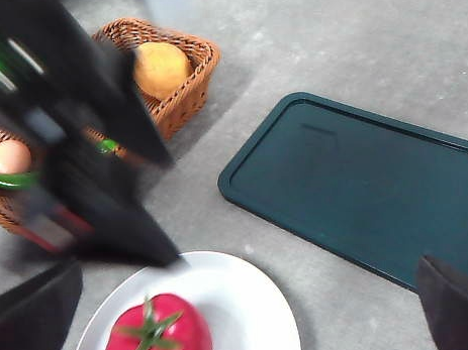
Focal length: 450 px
From the fingertips, how far forward (along the gripper axis) is the basket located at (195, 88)? [cm] A rough figure will do.
Answer:
38 centimetres.
How far in the gripper's pointing direction does the dark tray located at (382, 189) lie beyond the fingertips? [cm] A rough figure will do.
Answer:
28 centimetres.
How far must the arm move sideways so the gripper is aligned with the basket? [cm] A rough figure will do.
Answer:
6 centimetres to the left.
